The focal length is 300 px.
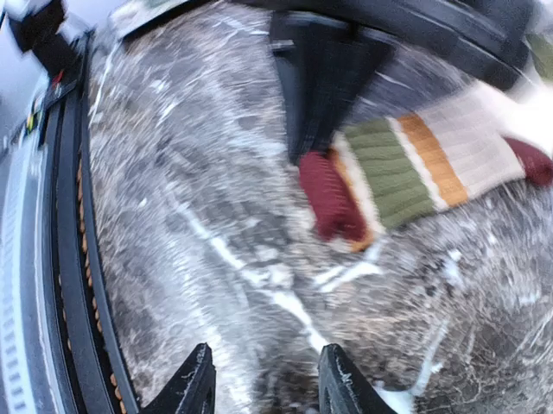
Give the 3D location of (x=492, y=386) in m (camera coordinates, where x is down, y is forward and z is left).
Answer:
(0.081, 0.089, -0.101)

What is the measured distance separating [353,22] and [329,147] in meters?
0.065

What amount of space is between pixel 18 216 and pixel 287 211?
250 millimetres

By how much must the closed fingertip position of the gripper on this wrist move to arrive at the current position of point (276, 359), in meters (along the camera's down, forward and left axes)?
(0.016, 0.027, -0.003)

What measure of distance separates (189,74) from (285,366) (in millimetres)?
250

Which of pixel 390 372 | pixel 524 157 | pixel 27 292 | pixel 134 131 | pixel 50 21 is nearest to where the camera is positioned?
pixel 390 372

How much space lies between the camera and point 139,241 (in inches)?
6.65

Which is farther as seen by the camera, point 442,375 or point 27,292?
point 27,292

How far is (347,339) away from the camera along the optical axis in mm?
119

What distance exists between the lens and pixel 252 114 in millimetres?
202

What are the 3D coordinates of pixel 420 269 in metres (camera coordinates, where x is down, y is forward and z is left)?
(0.030, 0.126, -0.072)

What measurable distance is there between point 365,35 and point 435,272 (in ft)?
0.365

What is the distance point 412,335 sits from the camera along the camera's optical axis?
112 mm

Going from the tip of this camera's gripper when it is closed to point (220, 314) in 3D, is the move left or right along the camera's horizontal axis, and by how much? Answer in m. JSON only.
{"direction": "left", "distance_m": 0.024}

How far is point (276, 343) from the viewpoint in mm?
125

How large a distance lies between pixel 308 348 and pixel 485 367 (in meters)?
0.085

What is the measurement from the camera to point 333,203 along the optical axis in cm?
12.4

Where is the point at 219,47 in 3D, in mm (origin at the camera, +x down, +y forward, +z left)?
(-163, 268, 49)

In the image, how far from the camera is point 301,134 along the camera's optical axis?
0.456 feet

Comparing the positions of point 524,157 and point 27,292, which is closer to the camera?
point 524,157

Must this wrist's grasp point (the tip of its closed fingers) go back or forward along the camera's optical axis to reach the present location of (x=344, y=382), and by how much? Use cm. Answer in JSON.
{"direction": "back", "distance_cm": 2.5}

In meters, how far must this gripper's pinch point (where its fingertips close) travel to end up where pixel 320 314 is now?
0.041

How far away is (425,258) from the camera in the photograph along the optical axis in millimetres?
128

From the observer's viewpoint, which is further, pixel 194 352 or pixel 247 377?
pixel 247 377

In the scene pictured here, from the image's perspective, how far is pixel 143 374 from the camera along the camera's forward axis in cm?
12.7

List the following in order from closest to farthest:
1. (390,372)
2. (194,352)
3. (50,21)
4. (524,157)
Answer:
(194,352), (390,372), (524,157), (50,21)

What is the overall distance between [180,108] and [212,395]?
0.209 meters
